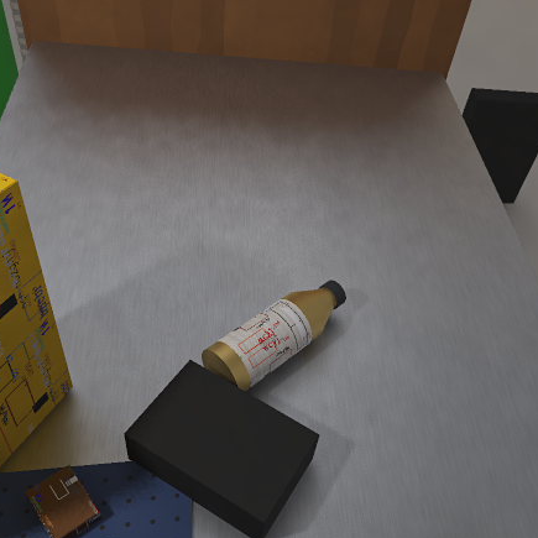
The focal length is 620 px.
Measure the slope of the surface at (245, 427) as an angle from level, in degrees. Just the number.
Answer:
0
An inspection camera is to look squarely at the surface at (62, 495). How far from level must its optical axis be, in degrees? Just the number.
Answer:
90
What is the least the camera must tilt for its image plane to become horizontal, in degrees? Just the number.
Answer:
42
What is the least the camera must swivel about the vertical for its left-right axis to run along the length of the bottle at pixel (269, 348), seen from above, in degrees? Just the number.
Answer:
42
